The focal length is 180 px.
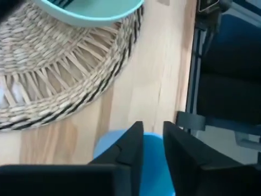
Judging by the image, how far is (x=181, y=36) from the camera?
30.0 cm

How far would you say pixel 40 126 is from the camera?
222mm

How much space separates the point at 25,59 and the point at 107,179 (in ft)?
0.741

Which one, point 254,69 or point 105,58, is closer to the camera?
point 105,58

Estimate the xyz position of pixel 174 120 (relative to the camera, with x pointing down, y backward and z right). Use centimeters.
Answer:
(3.8, -28.9, 7.3)

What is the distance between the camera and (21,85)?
21.4 centimetres

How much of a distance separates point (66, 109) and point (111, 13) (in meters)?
0.131

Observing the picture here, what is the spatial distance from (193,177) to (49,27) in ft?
0.777

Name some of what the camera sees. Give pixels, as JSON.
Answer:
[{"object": "blue cup", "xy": [150, 158]}]

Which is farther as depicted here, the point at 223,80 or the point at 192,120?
the point at 223,80

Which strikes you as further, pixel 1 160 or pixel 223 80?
pixel 223 80

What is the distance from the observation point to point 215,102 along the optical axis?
0.679 m

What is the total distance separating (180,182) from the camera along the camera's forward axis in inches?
2.95

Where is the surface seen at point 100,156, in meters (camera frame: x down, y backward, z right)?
(0.021, -0.065, -0.011)

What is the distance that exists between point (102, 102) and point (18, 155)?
0.118 meters

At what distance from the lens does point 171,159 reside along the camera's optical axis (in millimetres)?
86

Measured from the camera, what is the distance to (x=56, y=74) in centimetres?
22.7

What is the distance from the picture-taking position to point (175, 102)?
11.47 inches
